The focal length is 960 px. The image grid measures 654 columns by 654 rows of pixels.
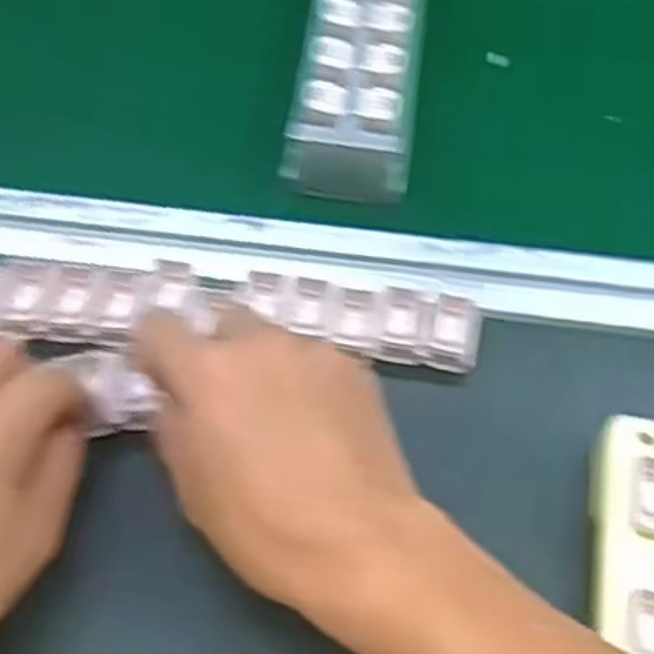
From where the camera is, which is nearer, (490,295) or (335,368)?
(335,368)

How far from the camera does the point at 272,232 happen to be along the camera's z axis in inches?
19.02

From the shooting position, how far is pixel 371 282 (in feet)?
1.498

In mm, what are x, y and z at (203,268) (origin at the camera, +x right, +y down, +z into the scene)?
(-58, -27, 454)

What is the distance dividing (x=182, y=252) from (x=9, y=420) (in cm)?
14.3

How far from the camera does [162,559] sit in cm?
39.4

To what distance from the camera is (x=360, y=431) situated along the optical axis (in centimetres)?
33.8

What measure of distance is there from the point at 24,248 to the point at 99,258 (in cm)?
3.9

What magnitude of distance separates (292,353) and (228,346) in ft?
0.074

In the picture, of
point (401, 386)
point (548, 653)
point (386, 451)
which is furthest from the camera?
point (401, 386)

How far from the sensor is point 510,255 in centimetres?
47.8

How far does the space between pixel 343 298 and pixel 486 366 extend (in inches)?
2.89

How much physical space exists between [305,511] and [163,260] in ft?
0.600

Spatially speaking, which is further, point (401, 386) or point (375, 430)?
point (401, 386)

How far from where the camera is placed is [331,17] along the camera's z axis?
20.33 inches

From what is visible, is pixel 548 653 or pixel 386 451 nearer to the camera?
pixel 548 653

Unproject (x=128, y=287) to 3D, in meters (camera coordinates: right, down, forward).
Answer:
(-0.092, -0.019, 0.450)

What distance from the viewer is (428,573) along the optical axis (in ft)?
0.989

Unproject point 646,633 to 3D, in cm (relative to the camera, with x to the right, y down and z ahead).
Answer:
(12.0, 11.5, 36.3)

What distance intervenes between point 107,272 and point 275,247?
0.267 feet

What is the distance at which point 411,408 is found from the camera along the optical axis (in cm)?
43.6

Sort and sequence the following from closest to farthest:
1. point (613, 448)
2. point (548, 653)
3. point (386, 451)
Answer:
point (548, 653) < point (386, 451) < point (613, 448)

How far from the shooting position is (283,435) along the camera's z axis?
12.73 inches
